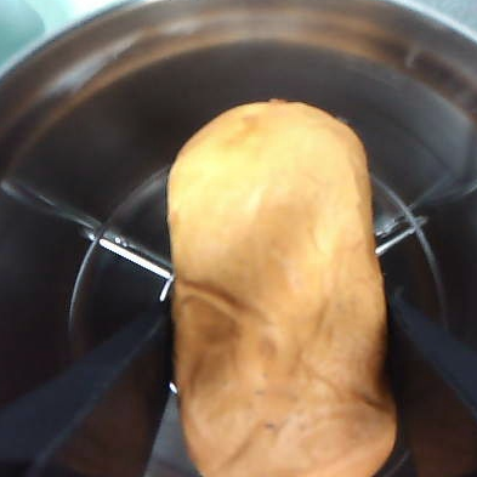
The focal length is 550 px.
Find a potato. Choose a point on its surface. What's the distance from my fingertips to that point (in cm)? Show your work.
Where the fingertips would meet: at (282, 315), depth ≈ 12.3 cm
Potato: at (280, 310), depth ≈ 10.1 cm
Ahead = object depth − fingertip depth = 10.1 − 12.3 = -2.2 cm
Right of the fingertips ≈ 0.0 cm
Down from the fingertips ≈ -0.6 cm
Total distance = √(ahead² + right² + down²) = √((-2.2)² + 0.0² + (-0.6)²) = 2.3 cm
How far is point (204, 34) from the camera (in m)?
0.112
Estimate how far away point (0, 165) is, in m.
0.106
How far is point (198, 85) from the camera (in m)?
0.119
